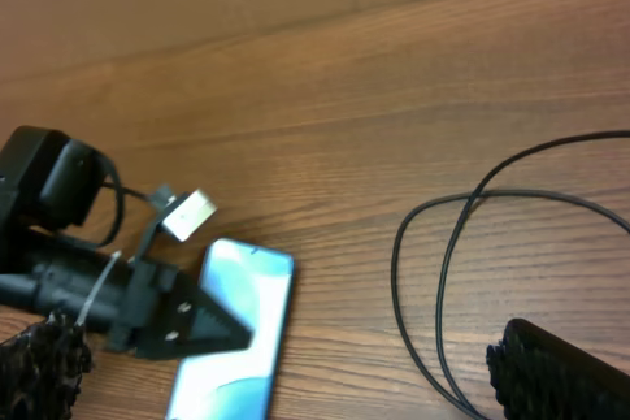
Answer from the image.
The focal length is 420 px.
<question>Tool tip moves 30 centimeters along its heading. Still short of the phone afterwards?</question>
<answer>No</answer>
<question>Relative to the gripper, how far over to the left or right is the phone?</question>
<answer>5.9 centimeters left, roughly.</answer>
<question>As viewed from the wrist camera, by how much is the phone above or below the gripper's line?</question>
<answer>Go 20.7 centimeters down.</answer>
